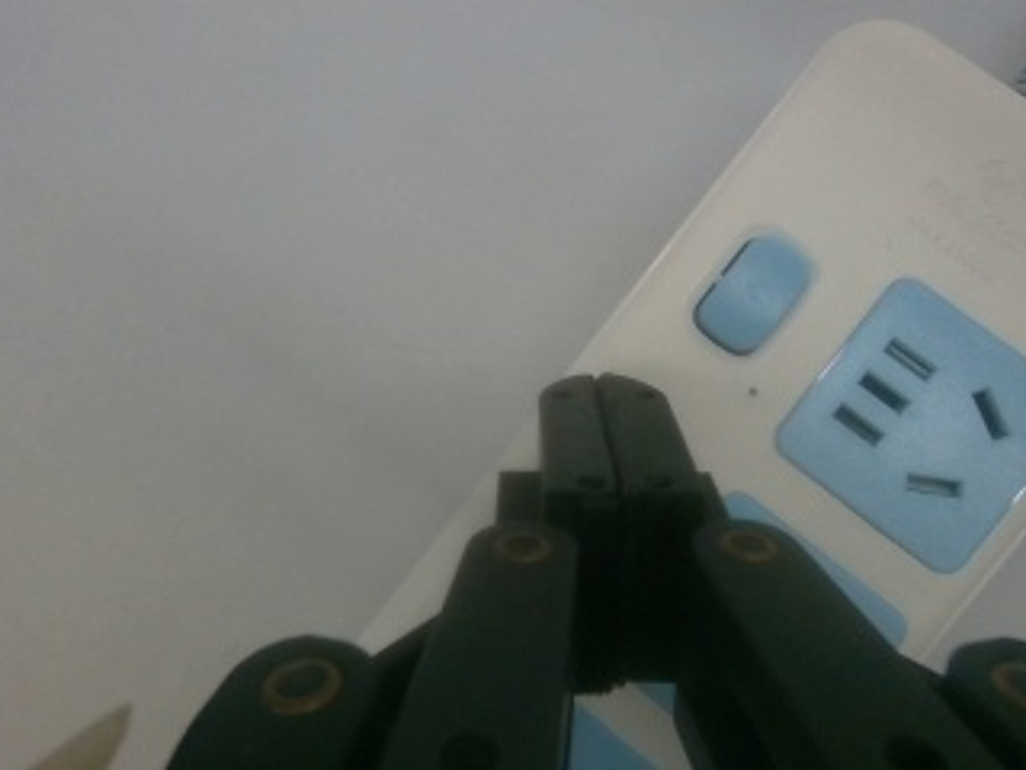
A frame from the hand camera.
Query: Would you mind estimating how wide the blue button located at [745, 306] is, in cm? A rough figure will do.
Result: ~1 centimeter.
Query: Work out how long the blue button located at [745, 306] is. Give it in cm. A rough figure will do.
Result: ~2 centimeters.
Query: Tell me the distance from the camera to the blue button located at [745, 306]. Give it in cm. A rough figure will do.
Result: ~11 centimeters.
